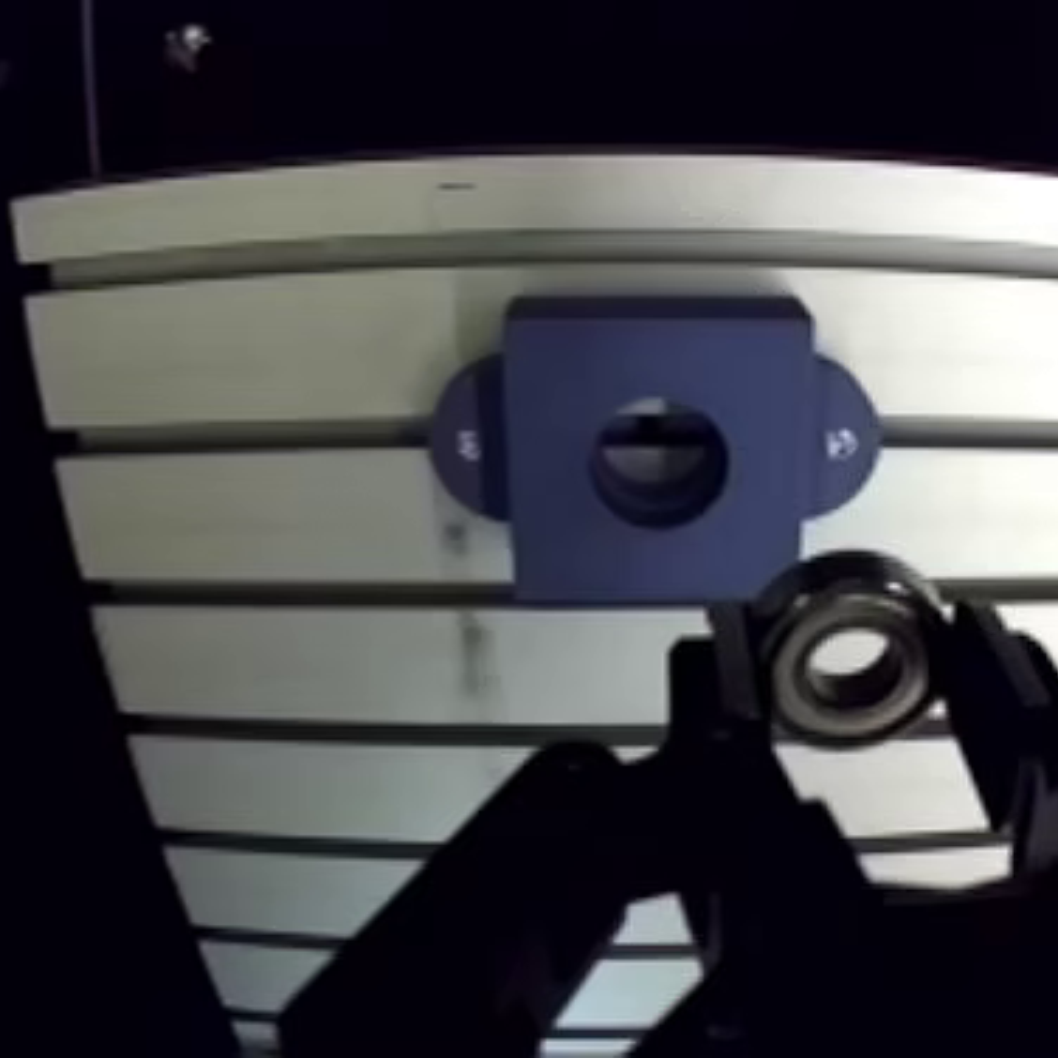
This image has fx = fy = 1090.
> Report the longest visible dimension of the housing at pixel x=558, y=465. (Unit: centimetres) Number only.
11.9
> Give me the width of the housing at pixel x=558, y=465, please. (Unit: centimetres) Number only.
7.9
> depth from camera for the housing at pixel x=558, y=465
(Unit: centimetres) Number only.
26.6
